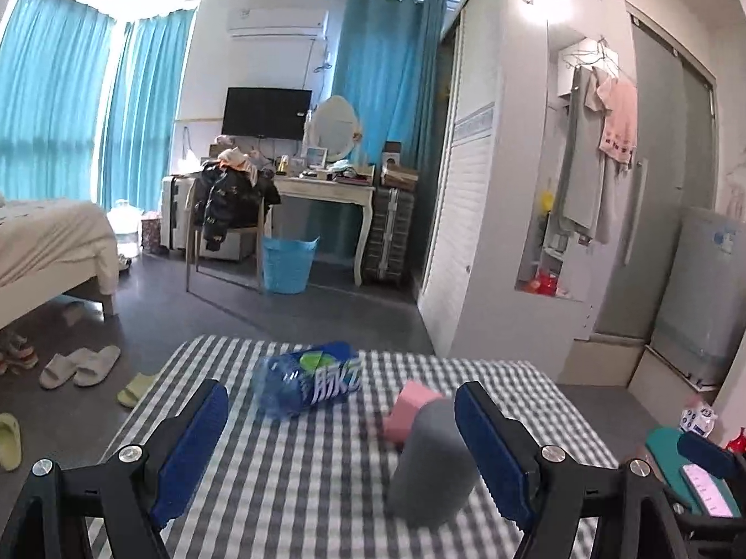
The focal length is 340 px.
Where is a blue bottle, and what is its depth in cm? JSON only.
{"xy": [309, 378], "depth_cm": 34.1}
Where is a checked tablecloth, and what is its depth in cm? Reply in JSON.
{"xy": [309, 524], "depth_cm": 23.1}
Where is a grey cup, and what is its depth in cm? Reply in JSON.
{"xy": [434, 466], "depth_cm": 21.8}
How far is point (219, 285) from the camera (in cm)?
212.0
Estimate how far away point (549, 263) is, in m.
1.229
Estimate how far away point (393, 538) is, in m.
0.225
